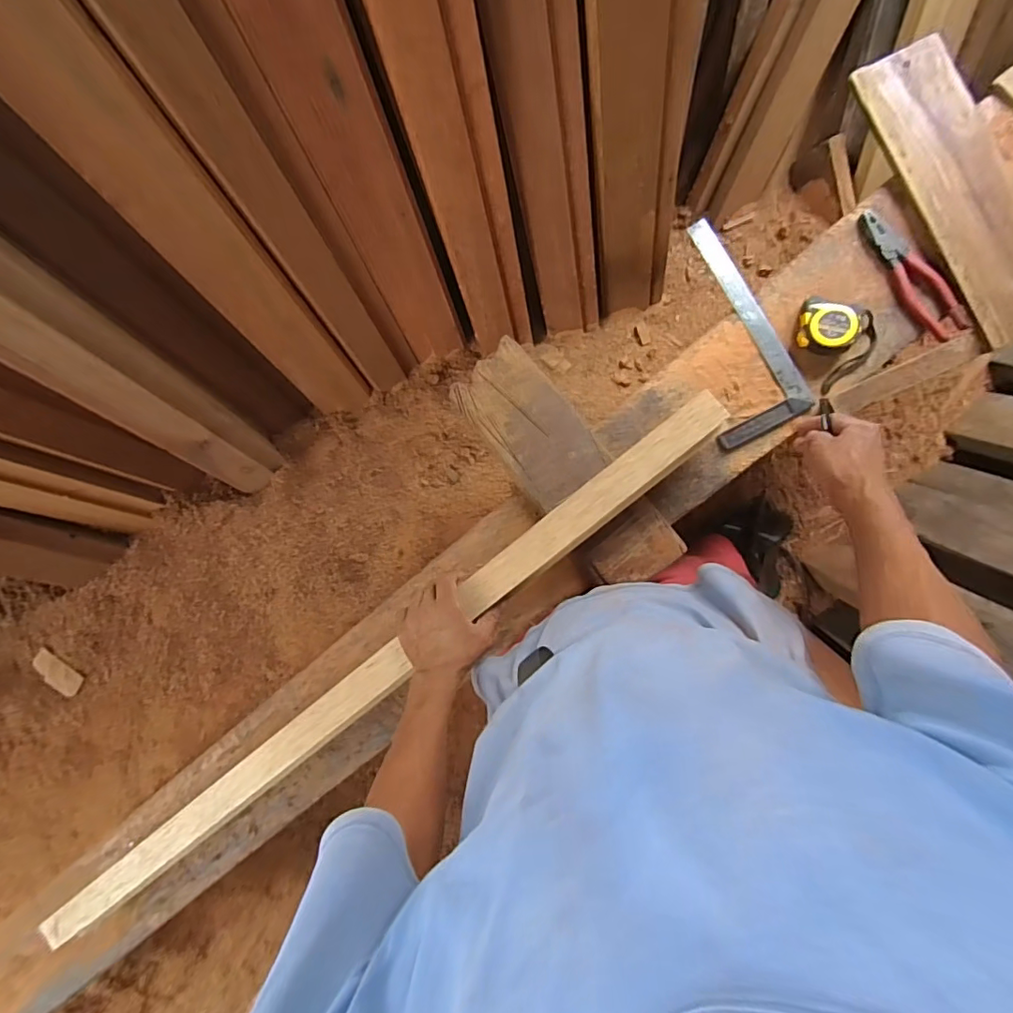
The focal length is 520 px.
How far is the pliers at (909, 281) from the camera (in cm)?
68.9
